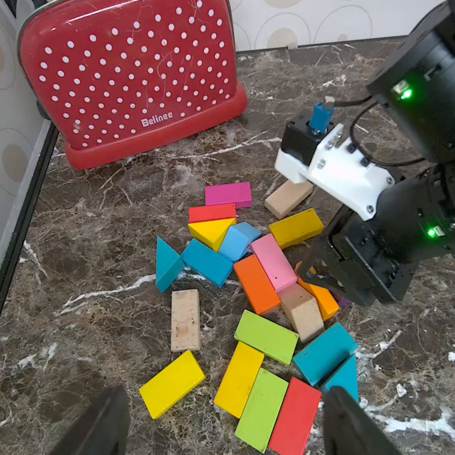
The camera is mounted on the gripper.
The gripper's remaining advance to be level with the orange brick located at <263, 297> is 8.0 in.
Seen from the wrist camera, the orange brick located at <263, 297> is offset from the fingertips by 1.8 in to the right.
Centering the claw on the lime-green brick located at <257, 422> means moving it 1.3 in to the right and 7.3 in down.
Looking down the gripper's axis, the fingertips are behind the yellow brick located at <168, 386> by 5.6 in.
In the left-right direction, the pink brick located at <269, 253> is displaced from the claw by 2.2 in to the right.
The gripper's remaining advance to be level with the pink brick located at <269, 253> is 9.6 in.
